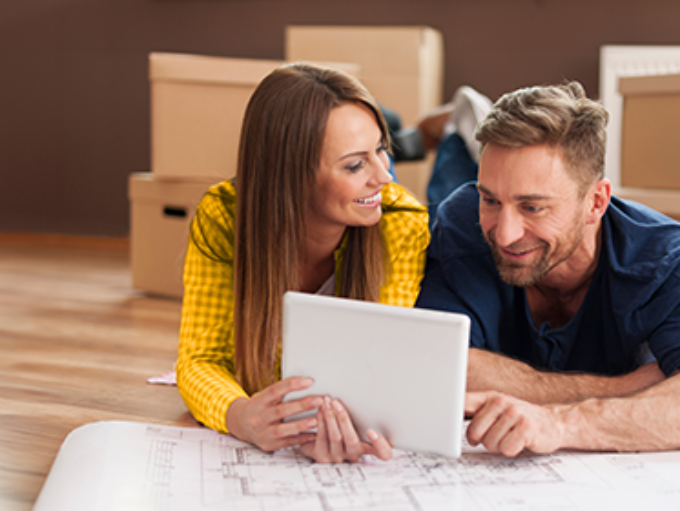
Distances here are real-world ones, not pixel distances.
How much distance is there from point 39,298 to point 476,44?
1.54m

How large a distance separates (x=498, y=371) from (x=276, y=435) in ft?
1.03

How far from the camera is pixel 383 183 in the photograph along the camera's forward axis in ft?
4.11

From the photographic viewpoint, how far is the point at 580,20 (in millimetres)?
3071

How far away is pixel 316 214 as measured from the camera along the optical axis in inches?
50.1

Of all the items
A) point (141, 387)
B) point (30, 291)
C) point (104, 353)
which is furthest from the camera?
point (30, 291)

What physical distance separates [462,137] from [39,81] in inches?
82.4

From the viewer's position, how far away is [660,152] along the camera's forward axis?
2.35 metres

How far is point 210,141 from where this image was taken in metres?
2.51

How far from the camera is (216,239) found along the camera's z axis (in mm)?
1322

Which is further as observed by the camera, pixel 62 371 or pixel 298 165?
pixel 62 371

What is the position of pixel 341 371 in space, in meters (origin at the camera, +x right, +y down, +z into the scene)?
(0.00, 0.12, 1.00)

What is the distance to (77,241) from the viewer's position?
3.90 m

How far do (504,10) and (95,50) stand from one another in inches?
59.8

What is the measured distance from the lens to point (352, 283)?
1.33 meters

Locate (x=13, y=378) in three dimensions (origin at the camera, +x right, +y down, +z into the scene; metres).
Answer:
(-0.52, 0.20, 1.69)

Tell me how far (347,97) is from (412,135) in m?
1.39

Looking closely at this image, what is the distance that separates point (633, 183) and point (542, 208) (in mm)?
1381

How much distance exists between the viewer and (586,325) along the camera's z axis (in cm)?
132

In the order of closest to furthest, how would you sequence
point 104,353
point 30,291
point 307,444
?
point 307,444
point 104,353
point 30,291

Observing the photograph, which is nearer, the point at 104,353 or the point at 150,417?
the point at 150,417

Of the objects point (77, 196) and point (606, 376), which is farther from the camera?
point (77, 196)

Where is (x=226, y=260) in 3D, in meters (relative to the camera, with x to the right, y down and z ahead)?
(-0.14, 0.01, 1.33)
